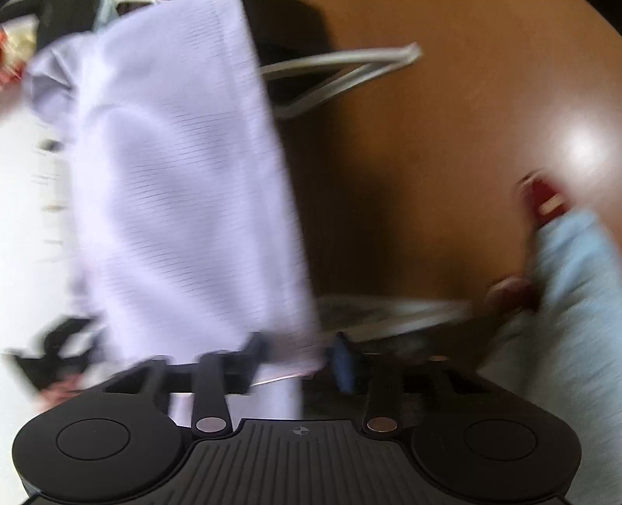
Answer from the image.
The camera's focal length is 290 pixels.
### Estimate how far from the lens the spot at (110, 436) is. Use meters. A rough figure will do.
0.05 meters

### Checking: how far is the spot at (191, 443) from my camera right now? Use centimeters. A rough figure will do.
5 centimeters

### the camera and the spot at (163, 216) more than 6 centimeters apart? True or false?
True

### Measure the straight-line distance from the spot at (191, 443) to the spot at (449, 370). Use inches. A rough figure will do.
3 inches

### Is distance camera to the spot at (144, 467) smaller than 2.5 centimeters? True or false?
False

